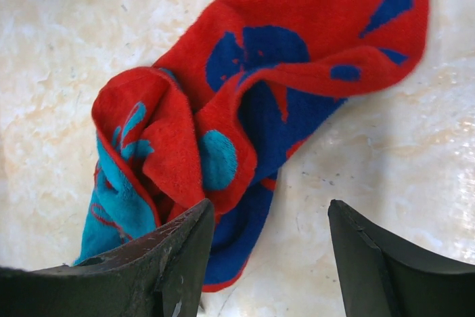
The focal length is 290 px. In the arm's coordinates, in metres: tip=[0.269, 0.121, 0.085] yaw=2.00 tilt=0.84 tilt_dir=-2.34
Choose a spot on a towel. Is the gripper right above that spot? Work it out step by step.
Towel: at (206, 118)
Going straight down, the gripper lands at: (311, 182)
Gap right in the picture ≈ -0.067 m
Gap up in the picture ≈ 0.046 m
Picture right, in the arm's axes = (cos(yaw), sin(yaw)) = (cos(2.00), sin(2.00)) = (-0.416, 0.909)
Picture up, in the arm's axes = (-sin(yaw), cos(yaw)) = (-0.909, -0.416)
Move = gap right * picture right + gap up * picture up = -0.067 * (-0.416, 0.909) + 0.046 * (-0.909, -0.416) = (-0.014, -0.080) m
Target = tip + move = (0.269, 0.121) + (-0.014, -0.080) = (0.255, 0.041) m
Distance to move = sqrt((-0.014)^2 + (-0.080)^2) = 0.081 m
Lined up (within 0.02 m)? 0.081 >= 0.02, so no
